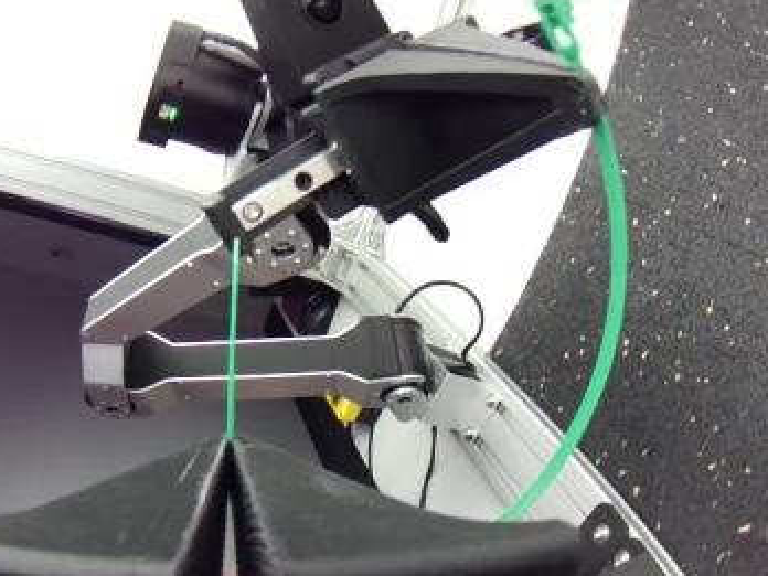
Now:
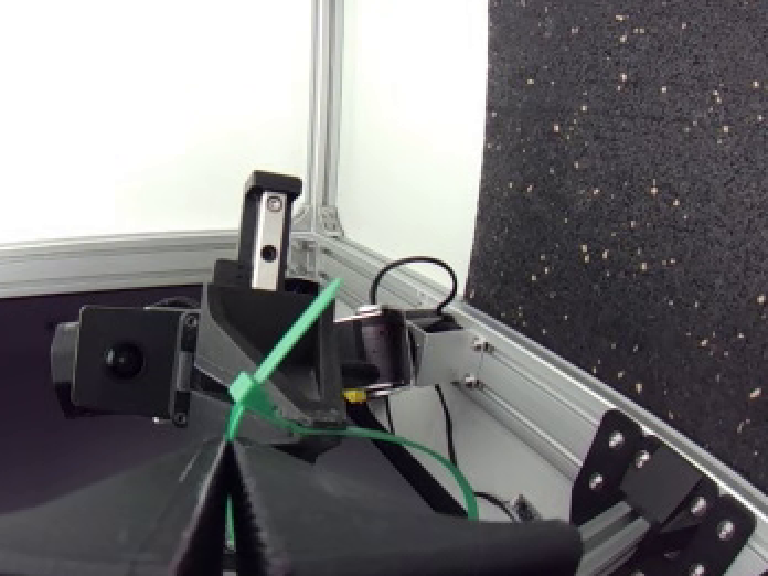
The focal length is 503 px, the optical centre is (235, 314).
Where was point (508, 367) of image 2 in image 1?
[514, 432]
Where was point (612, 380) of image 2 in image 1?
[612, 476]
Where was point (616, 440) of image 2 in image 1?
[602, 533]
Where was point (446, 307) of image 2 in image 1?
[469, 354]
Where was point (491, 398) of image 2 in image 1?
[486, 457]
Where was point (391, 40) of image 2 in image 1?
hidden
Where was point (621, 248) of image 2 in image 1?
[661, 353]
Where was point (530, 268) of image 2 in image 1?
[566, 345]
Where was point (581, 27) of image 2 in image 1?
[688, 139]
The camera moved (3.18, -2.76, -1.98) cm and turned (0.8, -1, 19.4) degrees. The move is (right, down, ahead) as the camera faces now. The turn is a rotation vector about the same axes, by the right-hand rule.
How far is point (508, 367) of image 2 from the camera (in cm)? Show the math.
Match in image 1: (514, 432)
Lens distortion: too large to triangulate
Depth by eye ≈ 41.0 cm
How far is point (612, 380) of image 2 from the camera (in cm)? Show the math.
Match in image 1: (612, 476)
Lens distortion: too large to triangulate
Depth by eye ≈ 31.6 cm
